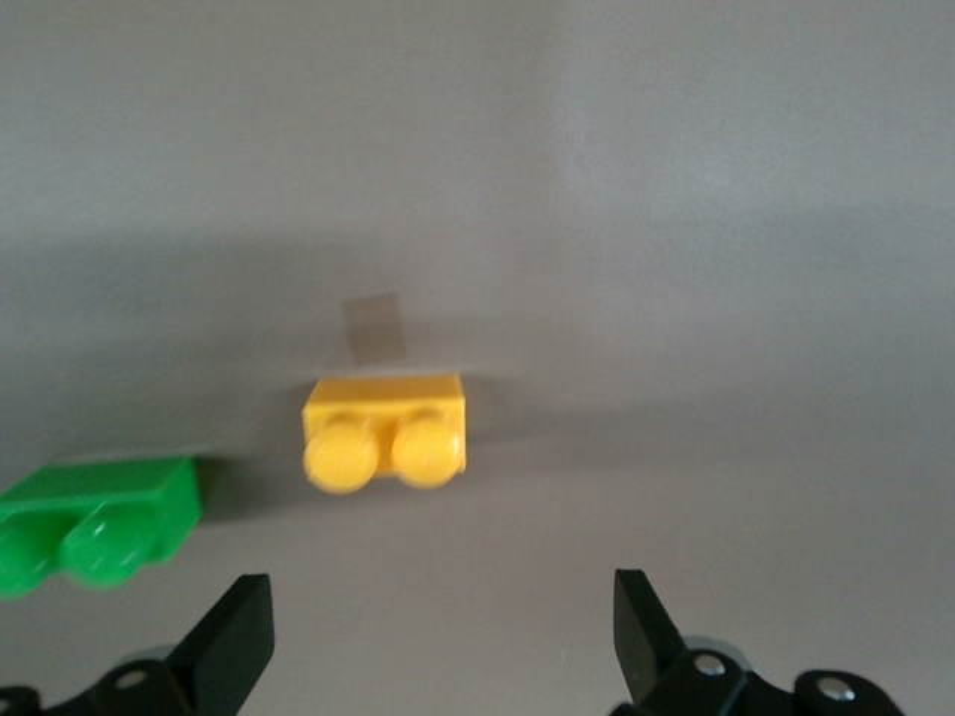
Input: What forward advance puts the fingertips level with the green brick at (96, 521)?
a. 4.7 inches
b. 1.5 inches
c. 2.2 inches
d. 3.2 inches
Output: c
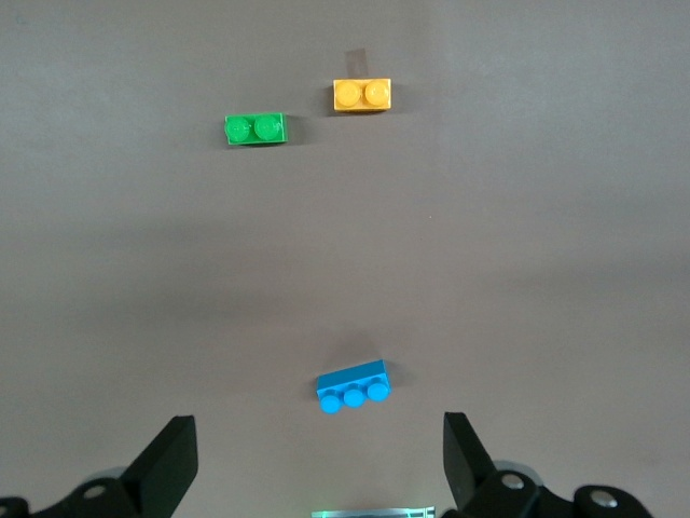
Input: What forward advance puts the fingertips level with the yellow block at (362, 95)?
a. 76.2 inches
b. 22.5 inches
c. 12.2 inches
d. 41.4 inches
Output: c
